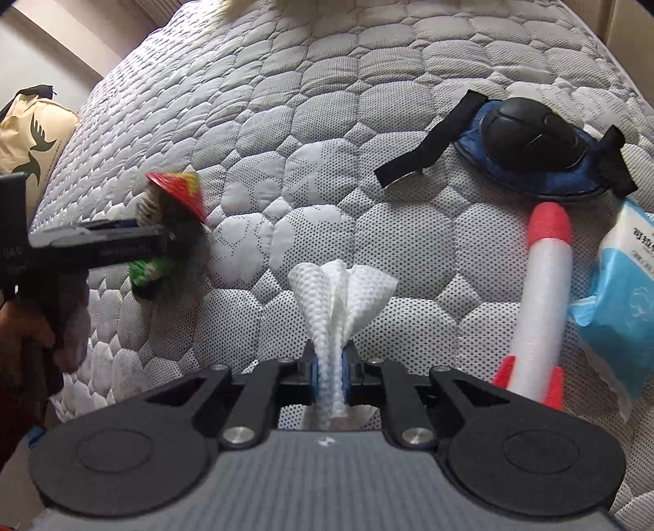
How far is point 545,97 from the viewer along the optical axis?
0.606 feet

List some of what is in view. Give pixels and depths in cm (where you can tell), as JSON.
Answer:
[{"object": "quilted mattress", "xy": [327, 122], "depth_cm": 26.2}, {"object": "blue wipes packet", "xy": [617, 278]}, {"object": "bunched white textured cloth", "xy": [341, 286], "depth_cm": 14.2}, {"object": "beige bag", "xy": [29, 138]}, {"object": "red-and-white foam rocket", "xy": [539, 302], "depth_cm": 13.0}]

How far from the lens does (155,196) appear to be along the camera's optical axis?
0.724 feet

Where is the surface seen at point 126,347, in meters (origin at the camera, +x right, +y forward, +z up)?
(-0.229, 0.283, -0.080)

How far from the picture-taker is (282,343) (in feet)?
0.701

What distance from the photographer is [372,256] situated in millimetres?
207

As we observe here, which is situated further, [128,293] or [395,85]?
[128,293]

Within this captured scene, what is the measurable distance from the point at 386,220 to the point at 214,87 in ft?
1.200

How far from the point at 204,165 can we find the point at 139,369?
0.780ft

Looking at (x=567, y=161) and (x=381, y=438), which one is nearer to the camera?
(x=381, y=438)

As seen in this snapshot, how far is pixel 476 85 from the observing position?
212 mm

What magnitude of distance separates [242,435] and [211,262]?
23.0 centimetres

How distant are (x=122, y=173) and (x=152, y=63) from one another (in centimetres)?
53.0

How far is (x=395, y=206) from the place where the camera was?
0.213 metres

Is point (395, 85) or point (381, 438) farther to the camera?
point (395, 85)

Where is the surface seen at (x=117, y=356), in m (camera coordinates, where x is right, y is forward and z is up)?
(-0.248, 0.286, -0.094)

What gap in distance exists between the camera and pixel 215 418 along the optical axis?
70 millimetres

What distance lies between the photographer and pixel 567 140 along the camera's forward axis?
0.458 ft
